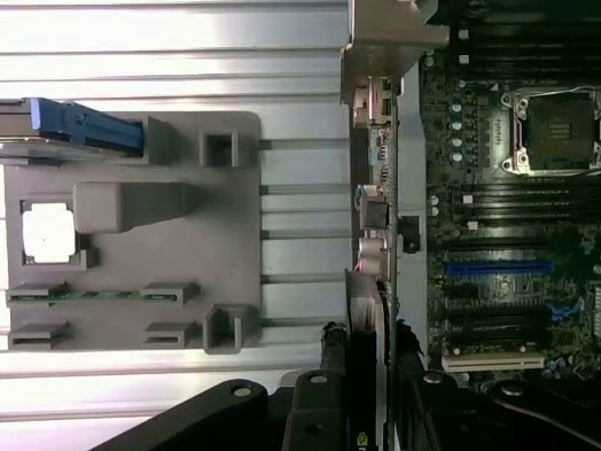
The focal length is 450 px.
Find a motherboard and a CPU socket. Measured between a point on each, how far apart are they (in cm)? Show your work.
Motherboard: pixel (572, 254), depth ≈ 39.3 cm
CPU socket: pixel (557, 124), depth ≈ 38.5 cm
Offset in the image plane ≈ 11.3 cm
Depth offset = 39.3 - 38.5 = 0.8 cm
Distance = √(offset in the image plane² + depth offset²) = √(11.3² + 0.8²) = 11.3 cm
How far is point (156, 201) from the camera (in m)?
0.318
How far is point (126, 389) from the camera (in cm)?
40.6
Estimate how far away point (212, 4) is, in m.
0.390
